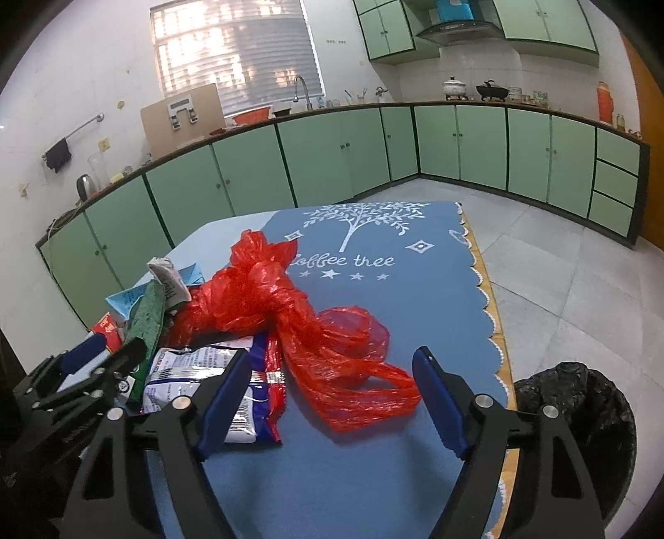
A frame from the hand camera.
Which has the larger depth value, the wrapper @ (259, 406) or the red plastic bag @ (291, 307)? red plastic bag
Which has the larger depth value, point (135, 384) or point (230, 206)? point (230, 206)
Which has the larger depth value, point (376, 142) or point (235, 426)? point (376, 142)
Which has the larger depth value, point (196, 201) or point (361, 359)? point (196, 201)
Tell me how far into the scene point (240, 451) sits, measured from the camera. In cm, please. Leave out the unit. 13.2
